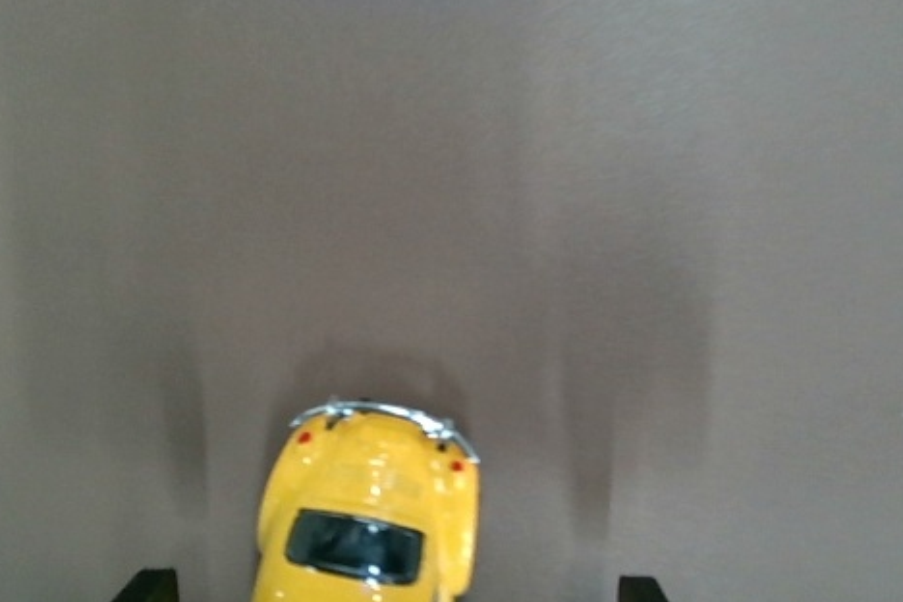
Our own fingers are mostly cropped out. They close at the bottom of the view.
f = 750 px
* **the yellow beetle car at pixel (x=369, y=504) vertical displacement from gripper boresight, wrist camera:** 1.1in up
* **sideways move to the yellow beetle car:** 0.2in left
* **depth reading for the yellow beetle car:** 5.5in
